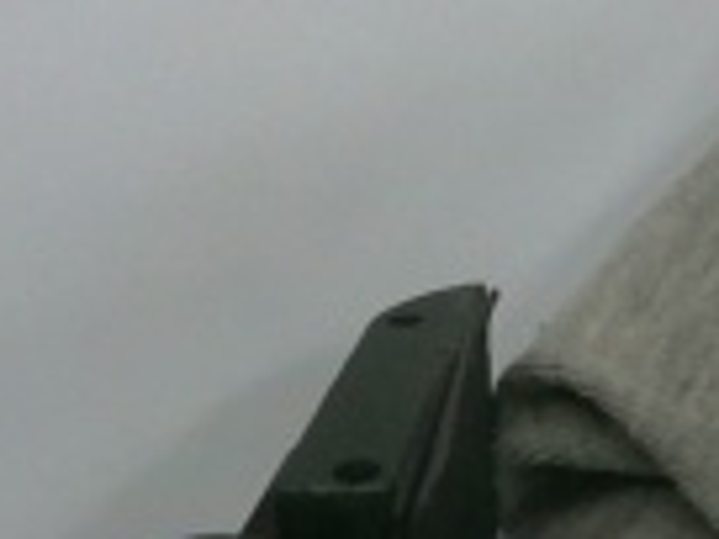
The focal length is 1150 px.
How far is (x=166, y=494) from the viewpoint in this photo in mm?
121

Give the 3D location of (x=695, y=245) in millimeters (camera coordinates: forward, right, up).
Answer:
(97, 29, 2)

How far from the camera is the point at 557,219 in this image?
5.23 inches

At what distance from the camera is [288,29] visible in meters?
0.152

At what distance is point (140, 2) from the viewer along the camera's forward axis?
0.516ft

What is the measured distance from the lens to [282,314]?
0.427ft

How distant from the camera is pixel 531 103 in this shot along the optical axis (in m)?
0.142

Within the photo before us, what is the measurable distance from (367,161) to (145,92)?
29 millimetres

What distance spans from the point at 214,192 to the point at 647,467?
0.067 m

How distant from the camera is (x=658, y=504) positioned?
92 mm

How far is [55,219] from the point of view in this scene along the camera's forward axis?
14.0 cm

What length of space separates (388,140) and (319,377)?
0.032m

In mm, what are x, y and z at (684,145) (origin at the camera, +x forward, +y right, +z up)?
(136, 40, 15)

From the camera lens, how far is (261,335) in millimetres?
129

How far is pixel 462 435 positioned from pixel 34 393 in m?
0.060

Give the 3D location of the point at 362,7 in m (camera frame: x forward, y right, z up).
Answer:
(0.154, 0.001, 0.034)
